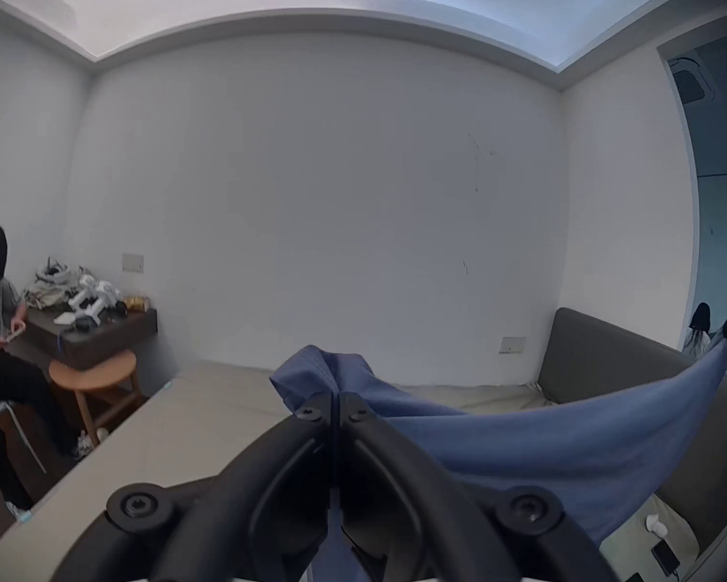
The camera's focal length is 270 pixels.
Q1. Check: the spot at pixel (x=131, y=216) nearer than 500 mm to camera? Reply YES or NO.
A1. NO

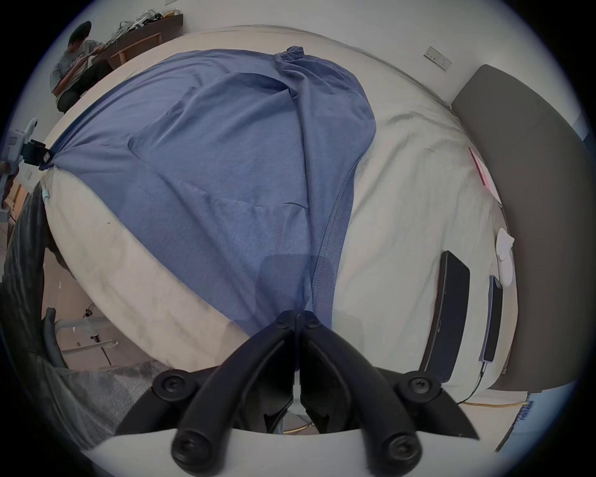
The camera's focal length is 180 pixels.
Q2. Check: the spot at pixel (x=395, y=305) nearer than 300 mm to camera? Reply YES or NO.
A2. YES

